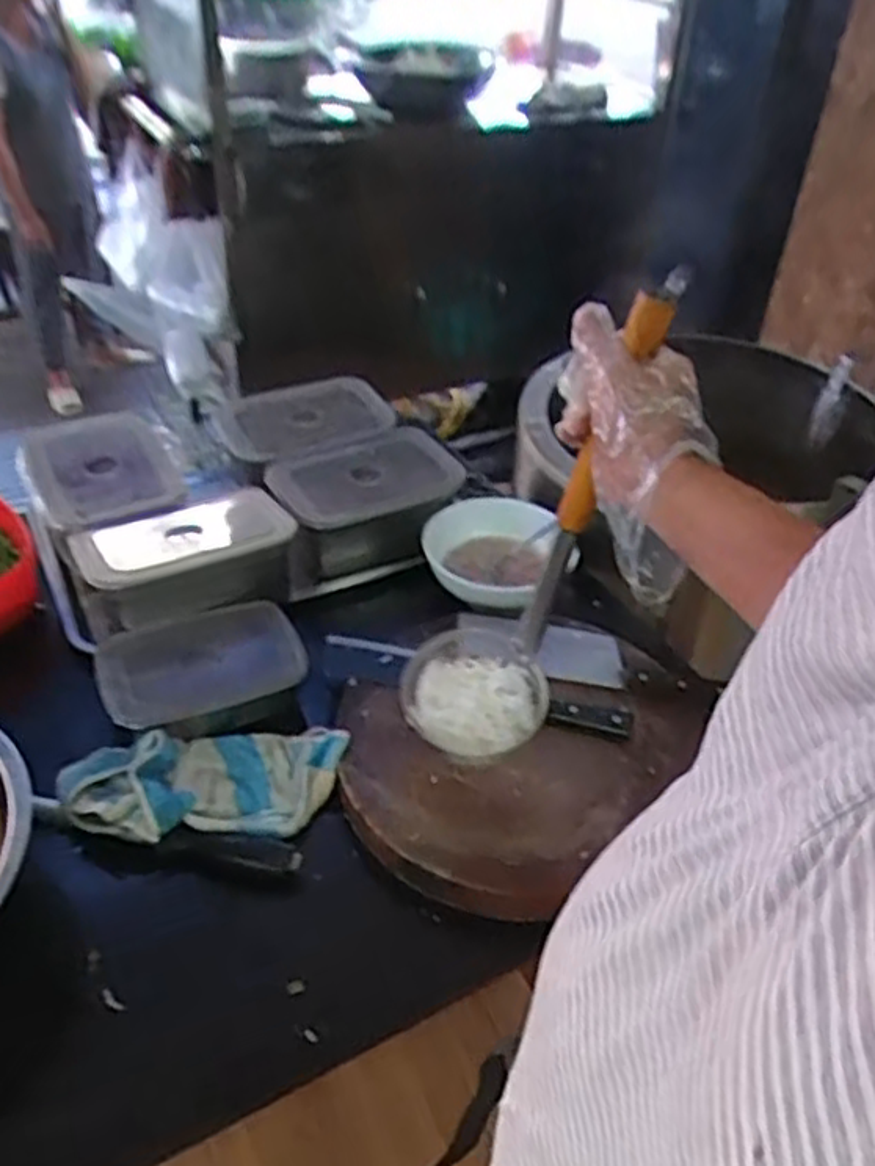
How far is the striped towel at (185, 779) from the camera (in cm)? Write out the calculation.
Edges: (54, 787), (335, 783)
True size: about 24.5 cm
Size in the image = sqrt((335 - 54)^2 + (787 - 783)^2) = 281 px
Focal length: about 930 px
Depth = focal length * true size / size in the image = 930 * 24.5 / 281 = 81.1 cm
